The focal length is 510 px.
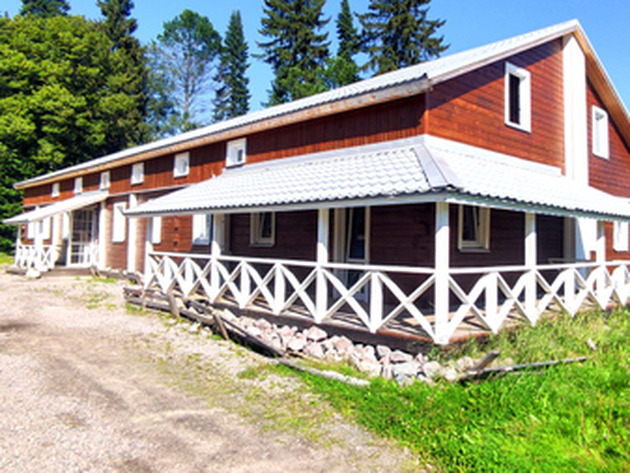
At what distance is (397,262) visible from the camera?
9797mm

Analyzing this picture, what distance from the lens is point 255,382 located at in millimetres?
7037

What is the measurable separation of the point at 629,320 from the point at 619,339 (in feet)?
5.37

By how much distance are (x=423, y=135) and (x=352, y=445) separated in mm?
5988

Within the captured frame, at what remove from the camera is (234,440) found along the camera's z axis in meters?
5.09

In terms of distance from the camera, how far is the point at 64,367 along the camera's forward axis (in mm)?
7920

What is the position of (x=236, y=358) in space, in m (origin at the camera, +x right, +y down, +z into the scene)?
(-1.14, 1.86, 8.36)

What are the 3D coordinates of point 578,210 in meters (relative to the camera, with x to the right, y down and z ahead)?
(4.91, -0.48, 8.71)

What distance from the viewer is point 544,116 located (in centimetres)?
1165

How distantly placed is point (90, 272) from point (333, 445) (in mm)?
19616

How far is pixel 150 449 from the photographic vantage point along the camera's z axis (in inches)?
196

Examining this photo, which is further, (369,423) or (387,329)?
(387,329)

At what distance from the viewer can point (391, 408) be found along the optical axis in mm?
5514

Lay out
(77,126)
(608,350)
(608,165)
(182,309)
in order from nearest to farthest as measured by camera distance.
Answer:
1. (608,350)
2. (182,309)
3. (608,165)
4. (77,126)

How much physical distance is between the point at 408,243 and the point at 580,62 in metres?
7.84

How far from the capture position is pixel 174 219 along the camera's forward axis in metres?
17.7

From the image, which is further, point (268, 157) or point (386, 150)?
point (268, 157)

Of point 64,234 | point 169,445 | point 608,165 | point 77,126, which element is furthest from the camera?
point 77,126

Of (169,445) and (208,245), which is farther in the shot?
(208,245)

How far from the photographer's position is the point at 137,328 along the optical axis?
429 inches

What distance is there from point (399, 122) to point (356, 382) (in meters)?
5.42

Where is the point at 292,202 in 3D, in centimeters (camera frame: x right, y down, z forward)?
(-32, -59, 884)

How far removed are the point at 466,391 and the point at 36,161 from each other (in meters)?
35.1
